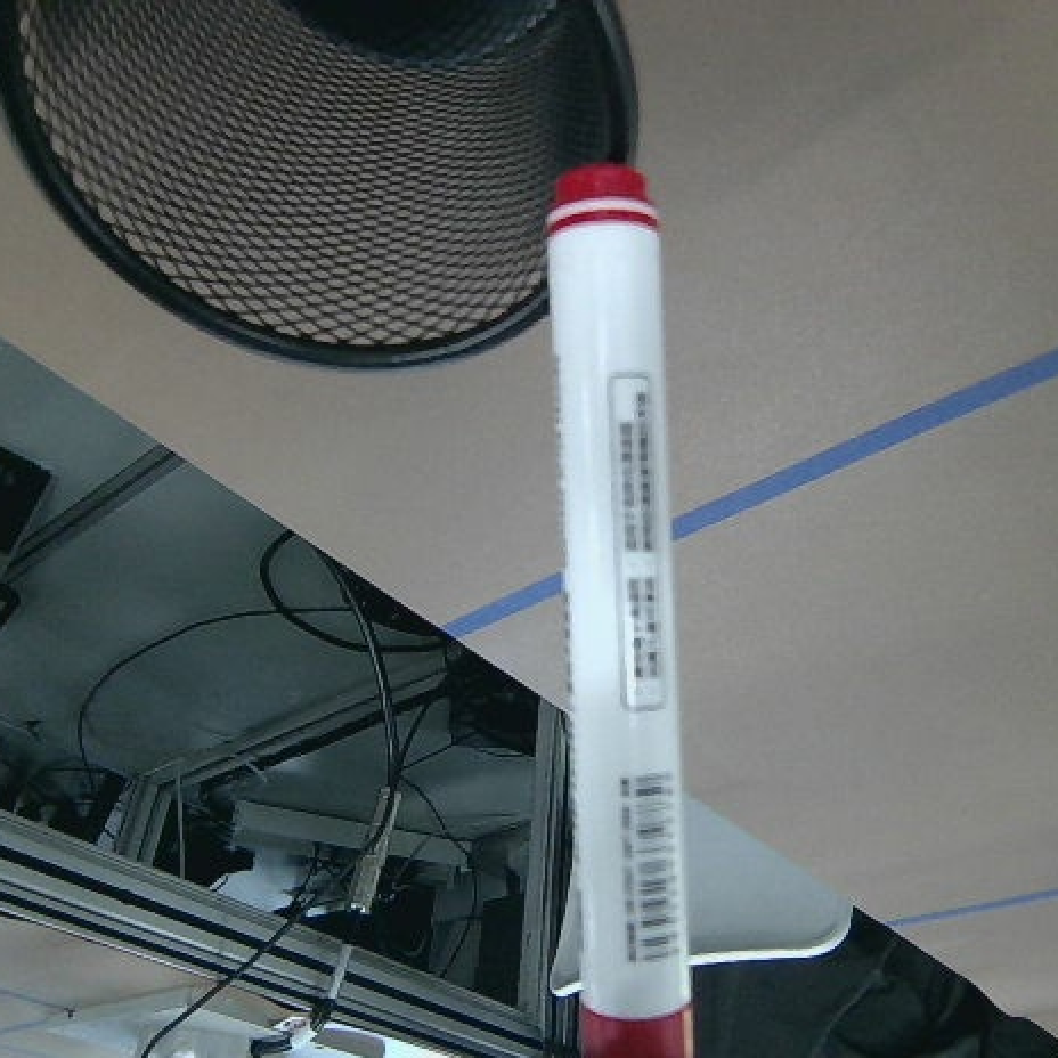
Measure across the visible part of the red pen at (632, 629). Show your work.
Real size ~ 1.3 cm
Endpoints: (567, 632), (672, 628)
Apparent size = sqrt((672 - 567)**2 + (632 - 628)**2) = 105 px
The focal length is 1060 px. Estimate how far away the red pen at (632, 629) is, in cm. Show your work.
Distance = focal length * real size / apparent size = 1060 * 1.3 / 105 = 13.1 cm
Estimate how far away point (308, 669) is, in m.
1.865
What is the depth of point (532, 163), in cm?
19.4
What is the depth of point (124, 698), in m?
1.997
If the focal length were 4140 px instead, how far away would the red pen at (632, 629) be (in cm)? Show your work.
Distance = focal length * real size / apparent size = 4140 * 1.3 / 105 = 51.3 cm
